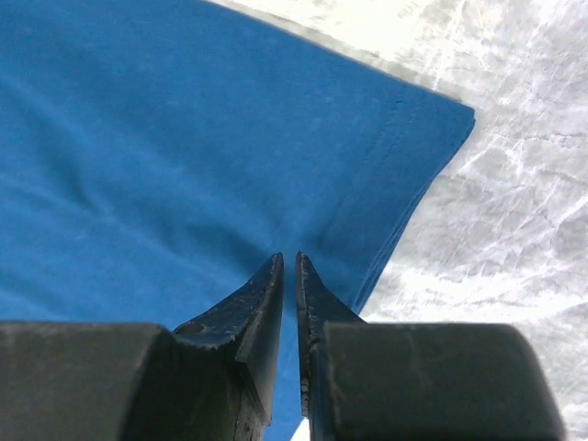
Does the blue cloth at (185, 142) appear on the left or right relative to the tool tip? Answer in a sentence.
Relative to my fingers, the blue cloth at (185, 142) is on my left.
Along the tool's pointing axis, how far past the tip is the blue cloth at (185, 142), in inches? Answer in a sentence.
Along the gripper's pointing direction, the blue cloth at (185, 142) lies ahead of the fingertips by 1.5 in.
